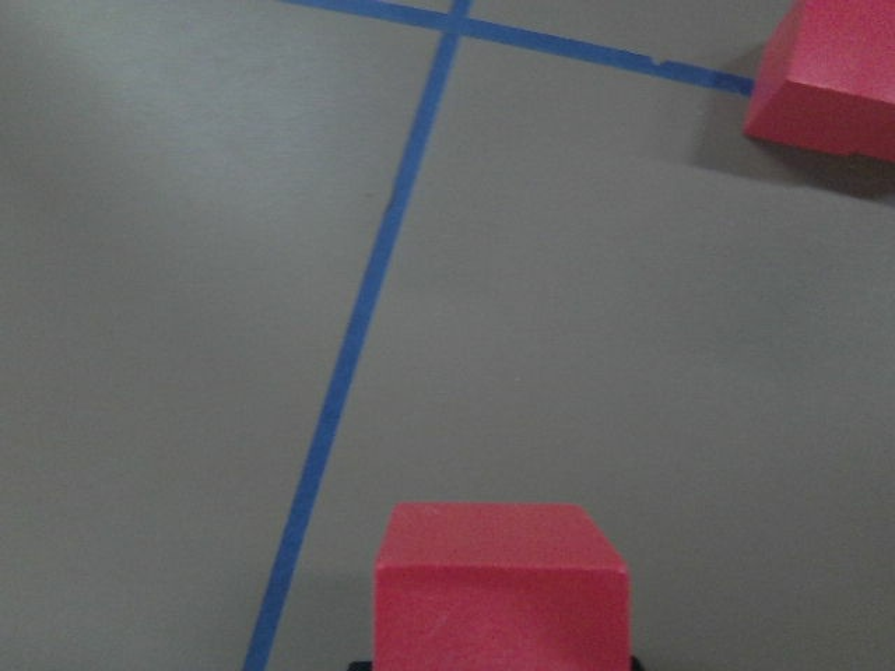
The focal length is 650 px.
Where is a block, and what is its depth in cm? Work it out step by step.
Position in the image: (490, 586)
Opposite edges: (375, 587), (628, 587)
Apparent size = 628 - 375 = 253 px
True size: about 5.1 cm
Distance from the camera = focal length * true size / apparent size = 650 * 5.1 / 253 = 13.1 cm
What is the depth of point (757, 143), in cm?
30.9
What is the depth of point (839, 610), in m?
0.279
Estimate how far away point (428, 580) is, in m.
0.131
